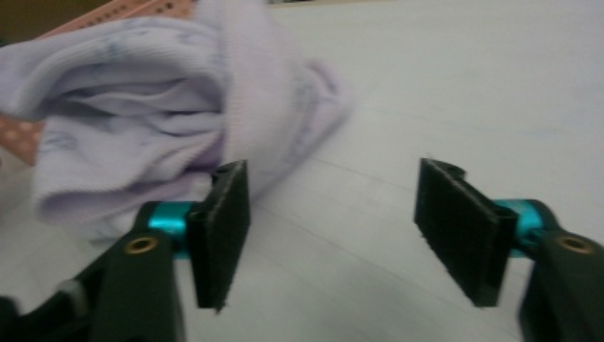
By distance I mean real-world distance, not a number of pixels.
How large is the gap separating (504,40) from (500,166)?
0.438ft

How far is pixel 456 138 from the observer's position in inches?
7.16

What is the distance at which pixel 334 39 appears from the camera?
0.330 meters

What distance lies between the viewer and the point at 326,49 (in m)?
0.318

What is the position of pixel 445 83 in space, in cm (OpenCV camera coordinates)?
(10.3, -6.3, 22.1)

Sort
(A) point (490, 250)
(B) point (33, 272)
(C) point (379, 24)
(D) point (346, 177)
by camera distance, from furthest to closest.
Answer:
(C) point (379, 24), (B) point (33, 272), (D) point (346, 177), (A) point (490, 250)

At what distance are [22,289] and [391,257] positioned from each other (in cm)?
23.4

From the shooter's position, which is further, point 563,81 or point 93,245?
point 93,245

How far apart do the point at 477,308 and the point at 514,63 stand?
0.178 meters

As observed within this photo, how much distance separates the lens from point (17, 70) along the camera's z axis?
0.174m

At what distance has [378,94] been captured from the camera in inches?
9.26

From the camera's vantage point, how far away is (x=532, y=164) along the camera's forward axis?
0.155 m

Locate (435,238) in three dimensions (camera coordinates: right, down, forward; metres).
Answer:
(0.038, 0.020, 0.089)

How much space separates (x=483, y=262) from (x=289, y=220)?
0.118 meters

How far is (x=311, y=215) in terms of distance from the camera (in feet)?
0.570

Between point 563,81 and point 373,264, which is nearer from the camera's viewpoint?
point 373,264

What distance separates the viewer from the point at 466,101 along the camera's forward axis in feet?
0.661

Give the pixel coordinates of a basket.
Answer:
[121, 12]
